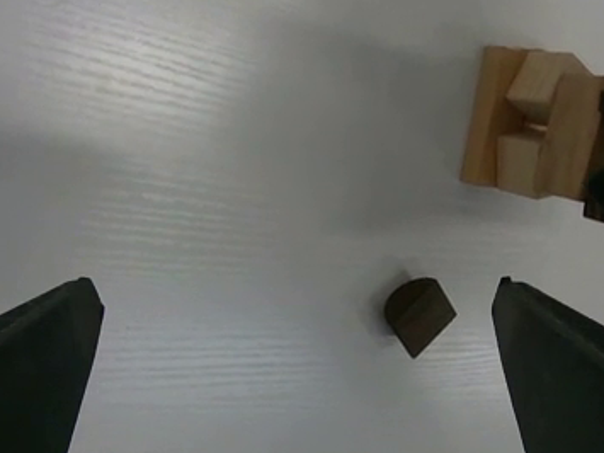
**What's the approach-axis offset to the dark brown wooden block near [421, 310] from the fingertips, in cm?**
10.4 cm

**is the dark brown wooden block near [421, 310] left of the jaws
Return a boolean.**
false

